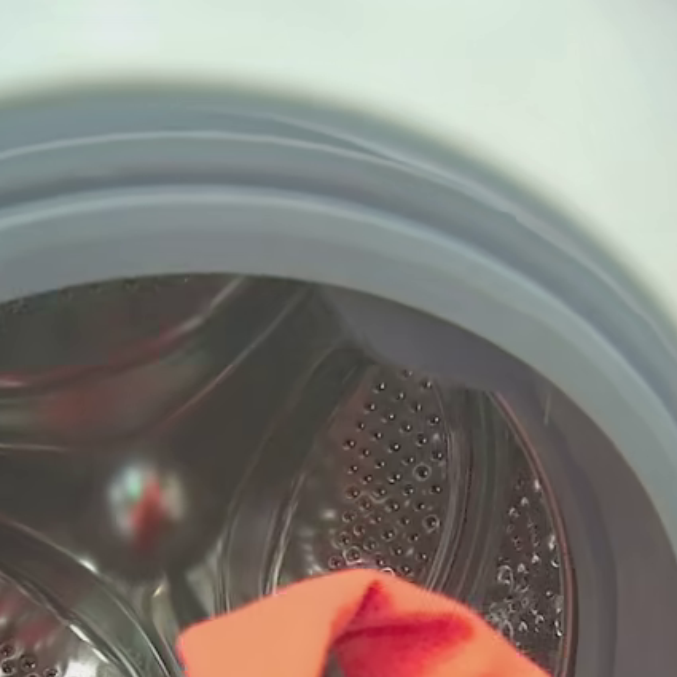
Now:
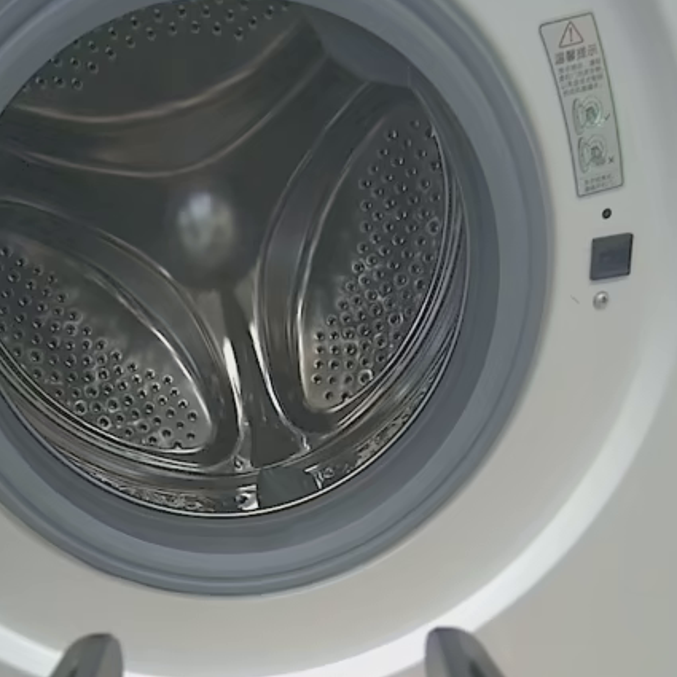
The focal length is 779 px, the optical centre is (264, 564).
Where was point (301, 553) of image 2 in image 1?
out of view
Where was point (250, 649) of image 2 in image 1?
out of view
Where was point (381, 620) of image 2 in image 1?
out of view
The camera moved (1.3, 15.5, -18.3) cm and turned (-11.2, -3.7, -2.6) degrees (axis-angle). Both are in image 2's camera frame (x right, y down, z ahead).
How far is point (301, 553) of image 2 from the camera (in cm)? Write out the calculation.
Match in image 1: out of view, so can't triangulate
Estimated depth ≈ 48.4 cm
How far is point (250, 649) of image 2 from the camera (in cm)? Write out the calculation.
Match in image 1: out of view, so can't triangulate
Estimated depth ≈ 50.6 cm
